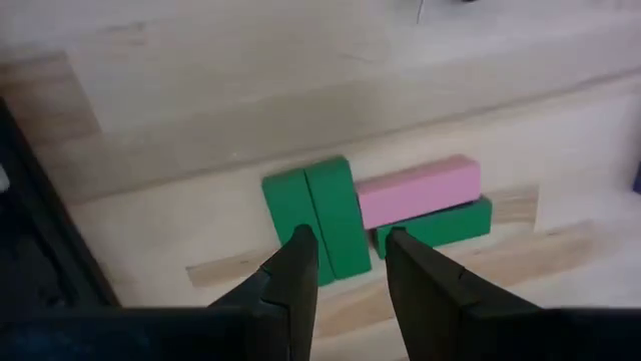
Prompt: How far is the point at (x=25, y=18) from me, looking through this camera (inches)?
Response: 5.4 inches

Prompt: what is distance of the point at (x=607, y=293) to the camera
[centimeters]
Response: 27.5 centimeters

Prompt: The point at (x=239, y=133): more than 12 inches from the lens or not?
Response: No

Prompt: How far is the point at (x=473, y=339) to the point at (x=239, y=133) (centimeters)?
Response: 14.6 centimeters

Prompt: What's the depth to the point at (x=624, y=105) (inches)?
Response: 8.1 inches

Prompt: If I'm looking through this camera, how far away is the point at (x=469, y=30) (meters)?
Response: 0.172 meters

